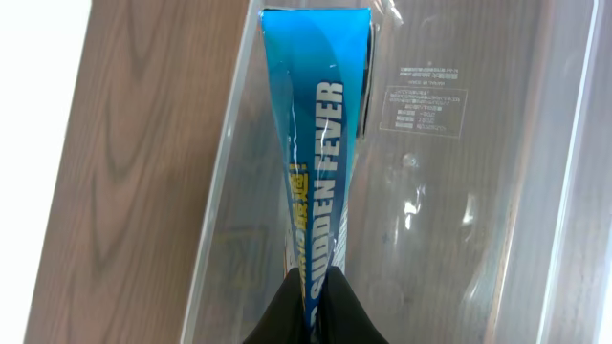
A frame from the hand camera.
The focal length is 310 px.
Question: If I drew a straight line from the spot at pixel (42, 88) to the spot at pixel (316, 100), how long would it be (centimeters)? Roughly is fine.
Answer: Roughly 39cm

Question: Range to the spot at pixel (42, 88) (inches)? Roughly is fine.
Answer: Roughly 13in

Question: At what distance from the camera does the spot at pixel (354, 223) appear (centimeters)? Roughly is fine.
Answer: Roughly 20cm

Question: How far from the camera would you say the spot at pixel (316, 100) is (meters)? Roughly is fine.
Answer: Roughly 0.07m

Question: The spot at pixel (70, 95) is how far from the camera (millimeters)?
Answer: Roughly 351mm

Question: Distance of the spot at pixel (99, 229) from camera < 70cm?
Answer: Yes

